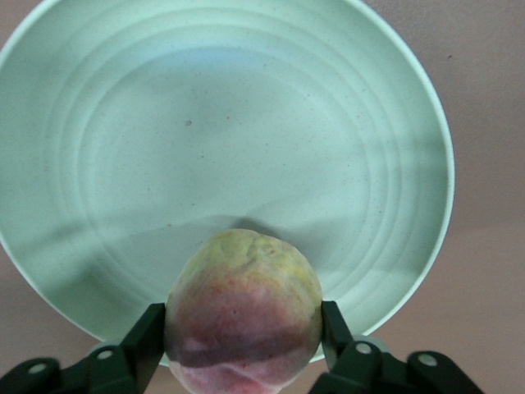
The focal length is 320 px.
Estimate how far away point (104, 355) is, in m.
0.108
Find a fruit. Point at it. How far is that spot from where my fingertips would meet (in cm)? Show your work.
Where the fingertips would meet: at (243, 313), depth ≈ 16.4 cm
Fruit: at (243, 328), depth ≈ 12.3 cm
Forward = object depth - fingertip depth = 12.3 - 16.4 = -4.1 cm
Right of the fingertips ≈ 0.3 cm
Down from the fingertips ≈ -0.9 cm
Straight-line distance = √(forward² + right² + down²) = √((-4.1)² + 0.3² + (-0.9)²) = 4.2 cm
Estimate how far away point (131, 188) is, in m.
0.177
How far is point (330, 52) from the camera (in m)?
0.140
